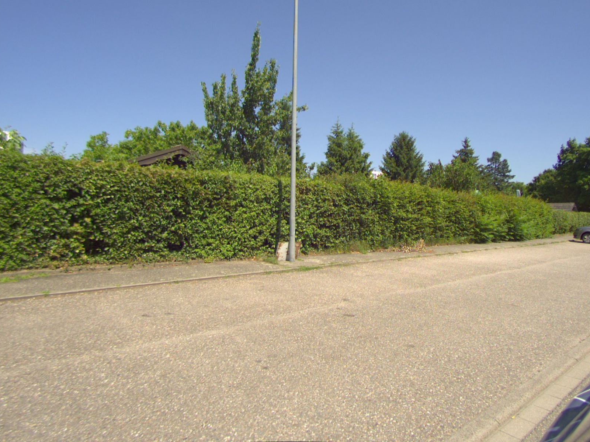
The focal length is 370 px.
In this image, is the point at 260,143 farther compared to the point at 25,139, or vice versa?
the point at 260,143

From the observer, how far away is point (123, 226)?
25.3 feet

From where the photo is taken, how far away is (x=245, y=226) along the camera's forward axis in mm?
9451

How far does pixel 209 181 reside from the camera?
8897 mm

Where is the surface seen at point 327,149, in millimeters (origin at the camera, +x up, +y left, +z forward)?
(7533, -3537, 39846)

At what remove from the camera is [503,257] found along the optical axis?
41.3ft

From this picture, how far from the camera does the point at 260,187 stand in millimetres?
9595

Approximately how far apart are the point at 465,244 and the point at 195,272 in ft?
42.1

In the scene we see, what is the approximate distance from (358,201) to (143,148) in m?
12.9

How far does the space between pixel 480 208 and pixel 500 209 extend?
91.6 inches

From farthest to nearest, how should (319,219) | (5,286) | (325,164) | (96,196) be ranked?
(325,164) → (319,219) → (96,196) → (5,286)

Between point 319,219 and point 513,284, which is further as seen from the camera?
point 319,219

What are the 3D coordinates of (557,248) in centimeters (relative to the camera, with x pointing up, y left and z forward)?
(-123, -1214, 1704)

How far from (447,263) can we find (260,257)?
542cm

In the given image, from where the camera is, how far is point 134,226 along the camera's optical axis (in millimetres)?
7812

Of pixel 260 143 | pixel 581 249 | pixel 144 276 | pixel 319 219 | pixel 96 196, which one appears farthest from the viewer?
pixel 581 249

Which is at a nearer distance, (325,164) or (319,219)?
(319,219)

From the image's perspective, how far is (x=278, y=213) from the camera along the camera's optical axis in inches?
396

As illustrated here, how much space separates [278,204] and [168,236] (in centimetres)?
306

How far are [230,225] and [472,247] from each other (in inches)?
409

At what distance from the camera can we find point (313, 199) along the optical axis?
11104mm

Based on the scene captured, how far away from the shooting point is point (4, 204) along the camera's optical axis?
6.36m

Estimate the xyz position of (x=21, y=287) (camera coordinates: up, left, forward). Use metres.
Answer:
(-1.01, 4.31, 5.73)
